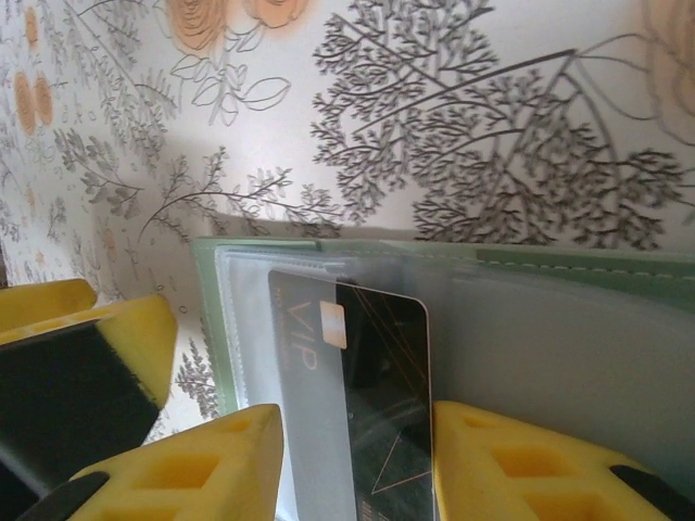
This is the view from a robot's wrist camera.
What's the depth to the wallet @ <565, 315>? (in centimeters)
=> 7.6 centimeters
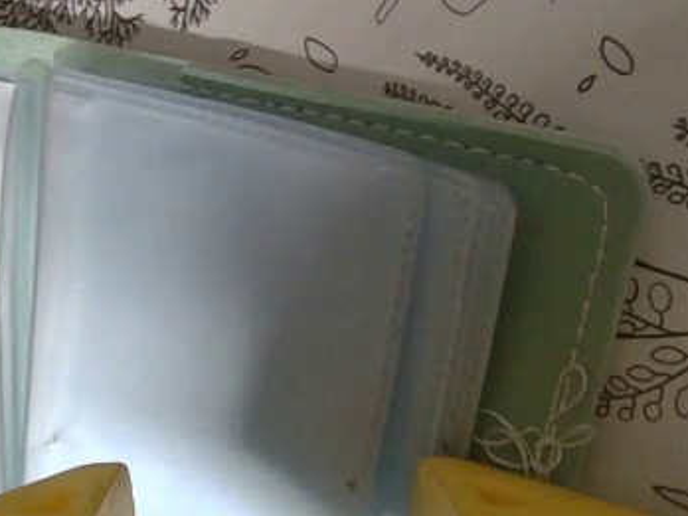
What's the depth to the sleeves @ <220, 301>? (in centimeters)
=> 10.2 centimeters
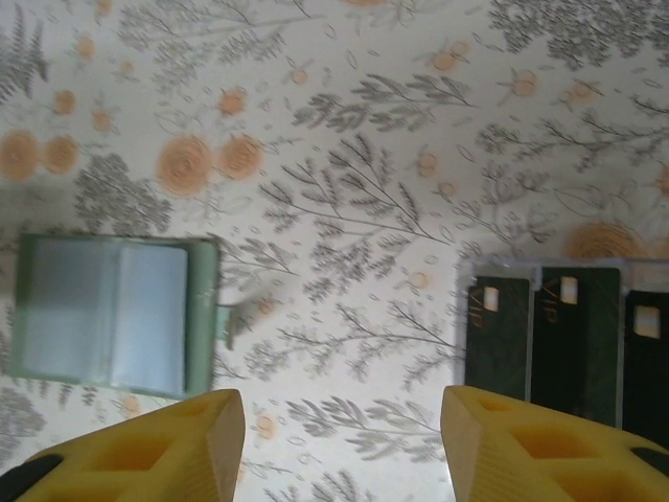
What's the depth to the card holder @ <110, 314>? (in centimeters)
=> 28.2 centimeters
